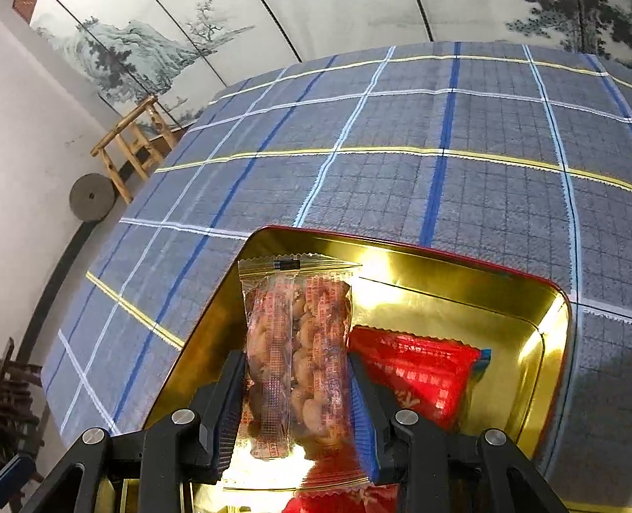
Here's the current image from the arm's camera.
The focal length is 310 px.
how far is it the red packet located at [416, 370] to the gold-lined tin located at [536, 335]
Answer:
About 7.6 centimetres.
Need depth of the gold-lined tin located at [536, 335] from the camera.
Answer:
Around 12.7 centimetres.
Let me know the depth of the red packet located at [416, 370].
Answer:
Roughly 11.5 centimetres.
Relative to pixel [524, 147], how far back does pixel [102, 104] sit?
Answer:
Close to 196.7 centimetres.
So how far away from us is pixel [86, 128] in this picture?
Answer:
I'd say 212.2 centimetres.
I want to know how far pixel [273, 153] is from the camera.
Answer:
The depth is 32.7 centimetres.
